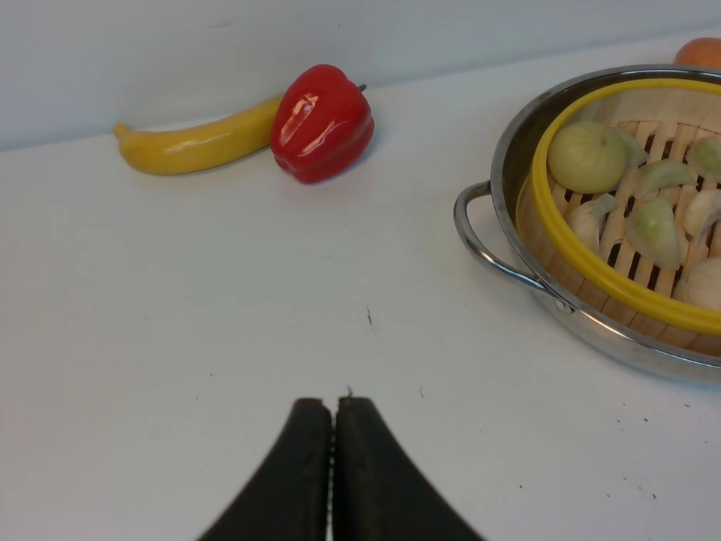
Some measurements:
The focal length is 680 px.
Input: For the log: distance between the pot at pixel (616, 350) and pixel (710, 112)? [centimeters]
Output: 22.6 cm
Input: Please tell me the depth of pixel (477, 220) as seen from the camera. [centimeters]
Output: 54.5 cm
